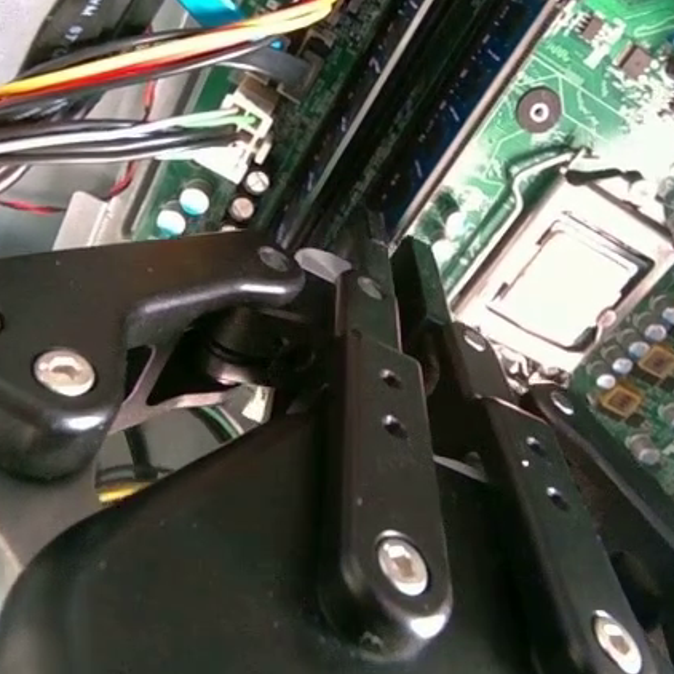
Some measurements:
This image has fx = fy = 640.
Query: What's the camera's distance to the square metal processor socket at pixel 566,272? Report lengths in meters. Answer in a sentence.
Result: The z-distance from the camera to the square metal processor socket at pixel 566,272 is 0.185 m.
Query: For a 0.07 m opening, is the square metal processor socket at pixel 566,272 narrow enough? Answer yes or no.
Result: yes
